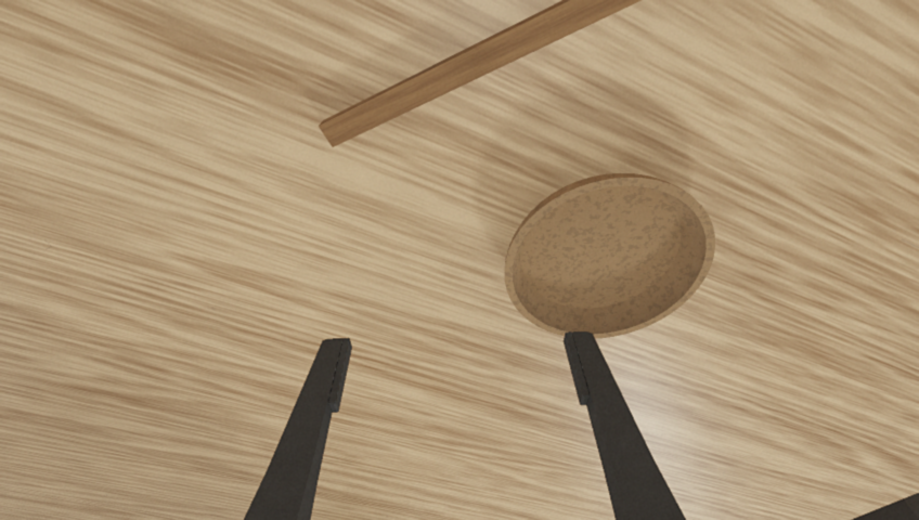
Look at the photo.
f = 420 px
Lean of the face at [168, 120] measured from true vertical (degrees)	90
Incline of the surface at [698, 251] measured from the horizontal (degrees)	75
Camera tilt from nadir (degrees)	38
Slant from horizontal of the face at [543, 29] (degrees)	0
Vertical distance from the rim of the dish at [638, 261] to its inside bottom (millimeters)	11
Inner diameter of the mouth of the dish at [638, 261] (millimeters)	71
